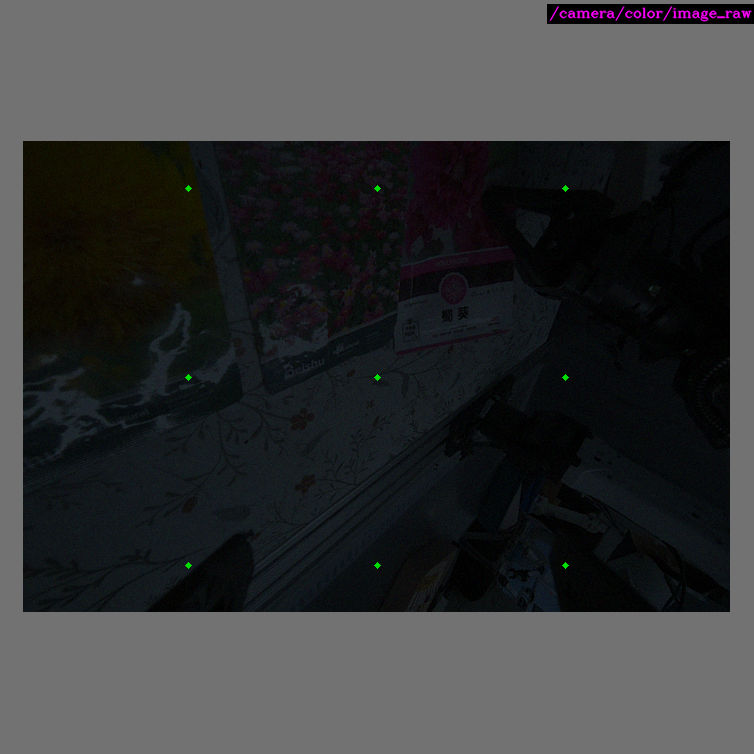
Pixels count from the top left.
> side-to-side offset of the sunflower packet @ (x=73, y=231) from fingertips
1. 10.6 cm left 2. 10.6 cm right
1.
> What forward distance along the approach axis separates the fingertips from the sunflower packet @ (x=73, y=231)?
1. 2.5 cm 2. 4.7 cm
2.
